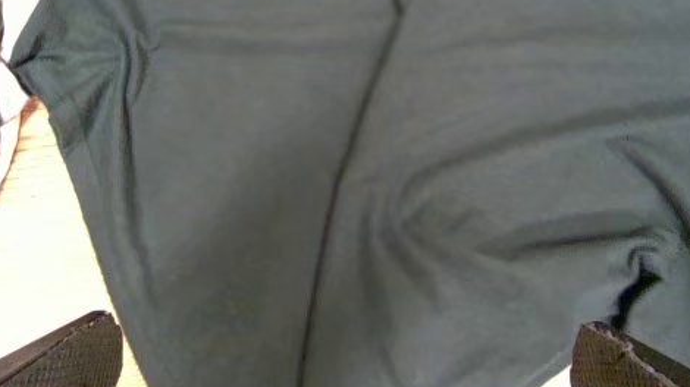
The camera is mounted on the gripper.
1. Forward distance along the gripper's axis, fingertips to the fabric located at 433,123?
Around 249 mm forward.
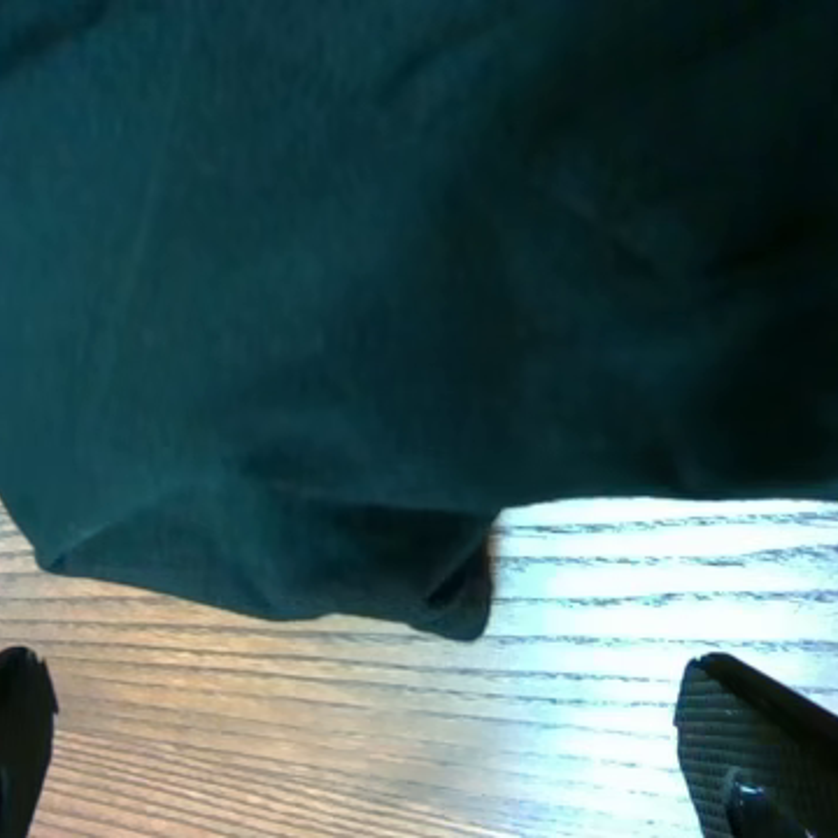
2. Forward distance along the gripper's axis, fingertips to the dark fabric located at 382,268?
Around 43 mm forward.
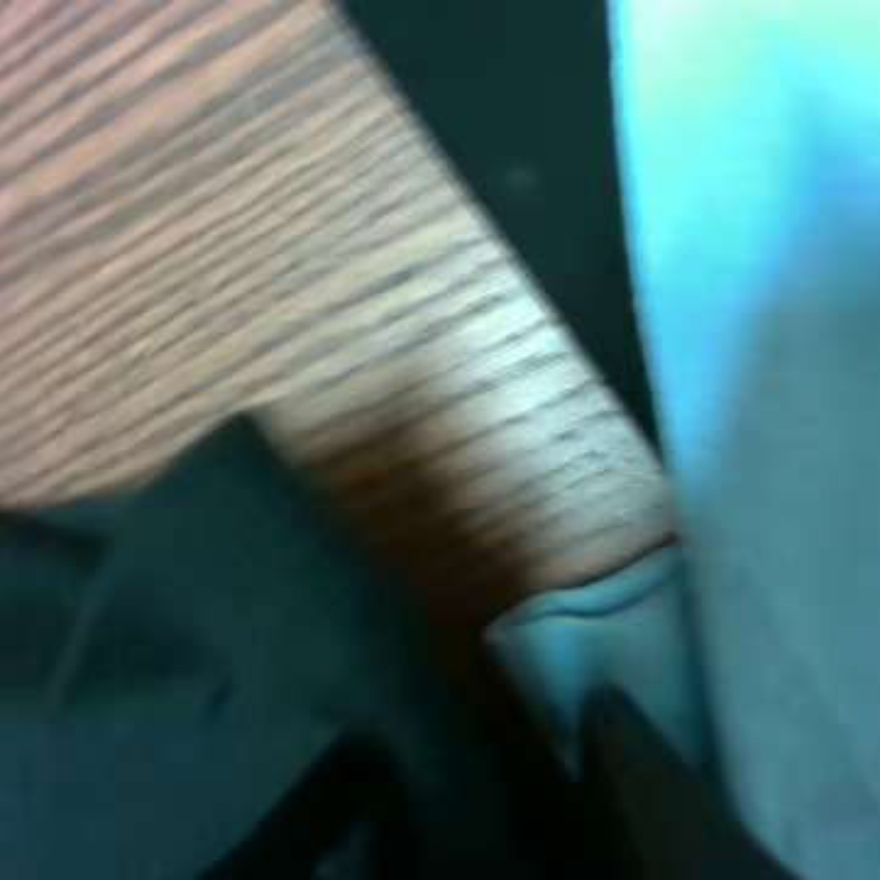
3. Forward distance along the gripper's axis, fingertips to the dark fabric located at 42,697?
Around 18 mm forward.
